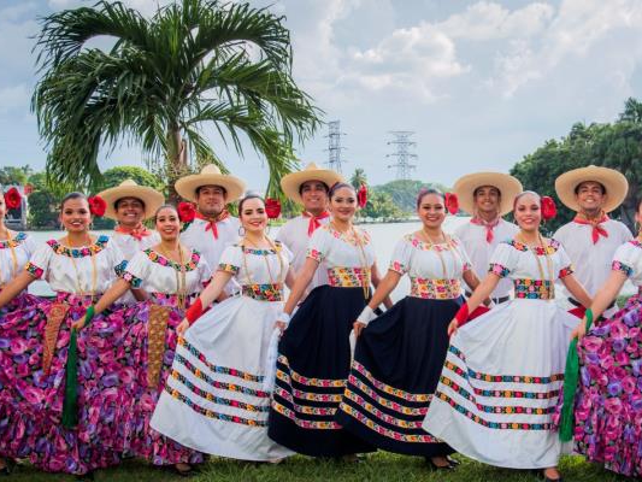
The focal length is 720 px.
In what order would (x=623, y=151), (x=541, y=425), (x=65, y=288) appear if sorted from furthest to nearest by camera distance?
1. (x=623, y=151)
2. (x=65, y=288)
3. (x=541, y=425)

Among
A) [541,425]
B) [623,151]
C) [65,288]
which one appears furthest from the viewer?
[623,151]

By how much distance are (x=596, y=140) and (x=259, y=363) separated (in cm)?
3777

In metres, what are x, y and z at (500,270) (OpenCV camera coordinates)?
(1.08, 0.18, 4.26)

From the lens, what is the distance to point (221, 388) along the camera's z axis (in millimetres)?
4635

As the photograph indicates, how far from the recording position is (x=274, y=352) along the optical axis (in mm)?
4696

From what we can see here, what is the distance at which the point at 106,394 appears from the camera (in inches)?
187

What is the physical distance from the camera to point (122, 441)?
474cm

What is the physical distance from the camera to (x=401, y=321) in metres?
4.50

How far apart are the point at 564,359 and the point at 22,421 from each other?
3437 millimetres

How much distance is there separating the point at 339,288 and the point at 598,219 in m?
1.90

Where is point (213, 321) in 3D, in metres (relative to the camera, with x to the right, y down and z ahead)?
(-0.67, 0.50, 4.64)

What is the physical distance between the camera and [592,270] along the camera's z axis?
4.93 m

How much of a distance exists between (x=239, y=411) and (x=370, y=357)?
90 cm

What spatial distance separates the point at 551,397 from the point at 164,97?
5.82 metres

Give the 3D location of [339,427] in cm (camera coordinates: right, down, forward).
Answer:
(12, 118, 461)

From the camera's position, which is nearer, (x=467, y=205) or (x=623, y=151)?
(x=467, y=205)

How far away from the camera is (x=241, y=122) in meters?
8.51

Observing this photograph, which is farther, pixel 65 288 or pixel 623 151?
pixel 623 151

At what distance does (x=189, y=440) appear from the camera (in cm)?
458

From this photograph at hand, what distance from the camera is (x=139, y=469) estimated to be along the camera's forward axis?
4898 mm

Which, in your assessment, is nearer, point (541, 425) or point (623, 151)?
point (541, 425)

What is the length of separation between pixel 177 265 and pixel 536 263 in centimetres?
230
